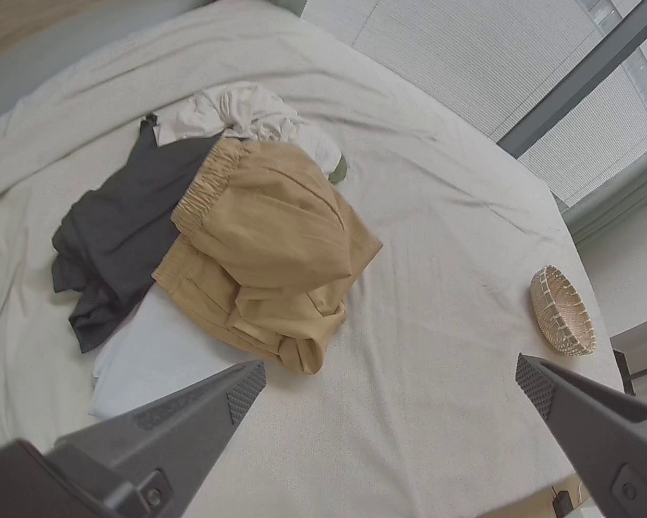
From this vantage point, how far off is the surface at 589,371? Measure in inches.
21.4 inches
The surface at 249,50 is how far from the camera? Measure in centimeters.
61.4 centimeters
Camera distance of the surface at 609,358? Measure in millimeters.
643 millimeters
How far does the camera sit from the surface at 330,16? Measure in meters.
0.950 meters
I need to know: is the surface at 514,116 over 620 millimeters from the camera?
yes
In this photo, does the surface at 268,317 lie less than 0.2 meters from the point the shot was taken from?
no
